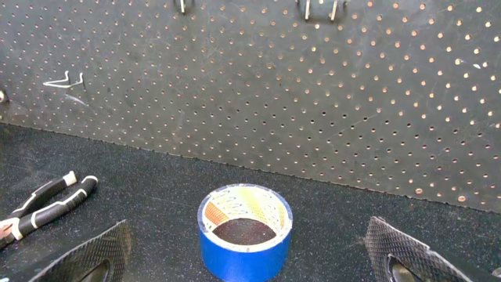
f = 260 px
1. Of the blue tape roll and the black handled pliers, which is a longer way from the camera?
The black handled pliers.
